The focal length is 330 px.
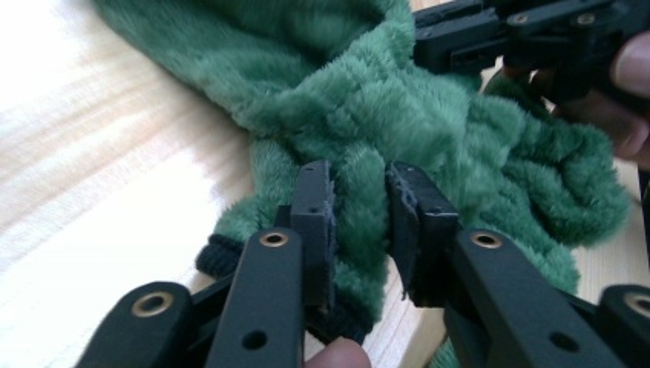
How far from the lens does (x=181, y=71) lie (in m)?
0.114

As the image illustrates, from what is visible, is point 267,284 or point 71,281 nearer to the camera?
point 267,284

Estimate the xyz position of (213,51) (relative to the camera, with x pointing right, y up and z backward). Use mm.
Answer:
(-38, 45, -113)

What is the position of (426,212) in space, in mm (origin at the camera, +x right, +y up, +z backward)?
(22, -6, -71)

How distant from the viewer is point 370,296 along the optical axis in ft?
0.305

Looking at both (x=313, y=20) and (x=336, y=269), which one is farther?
(x=313, y=20)

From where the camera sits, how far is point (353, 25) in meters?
0.123

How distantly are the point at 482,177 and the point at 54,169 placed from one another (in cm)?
13.2

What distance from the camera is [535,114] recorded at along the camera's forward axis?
0.511 ft

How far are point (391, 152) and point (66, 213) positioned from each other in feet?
0.309

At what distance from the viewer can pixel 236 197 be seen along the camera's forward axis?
11.4 cm

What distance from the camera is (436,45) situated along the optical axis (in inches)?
5.50

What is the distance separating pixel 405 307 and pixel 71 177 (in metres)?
0.118

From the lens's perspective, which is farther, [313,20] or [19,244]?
[313,20]

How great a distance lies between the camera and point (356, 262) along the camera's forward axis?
9.4 centimetres

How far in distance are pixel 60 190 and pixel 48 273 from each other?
0.079 feet

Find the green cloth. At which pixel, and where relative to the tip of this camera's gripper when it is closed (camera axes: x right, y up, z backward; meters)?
[361,154], offset (0.000, 0.015, 0.015)

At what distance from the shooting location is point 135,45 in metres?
0.121
